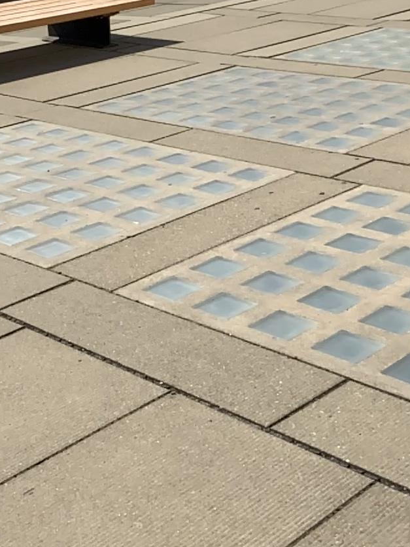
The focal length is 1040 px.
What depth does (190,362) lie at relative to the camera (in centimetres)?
339

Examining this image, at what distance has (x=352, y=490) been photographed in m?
2.73

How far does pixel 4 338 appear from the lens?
366 cm

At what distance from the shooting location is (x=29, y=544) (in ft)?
8.44

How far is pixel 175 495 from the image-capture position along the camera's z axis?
2745 millimetres

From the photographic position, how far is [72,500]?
2.74m

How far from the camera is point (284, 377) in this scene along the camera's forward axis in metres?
3.26
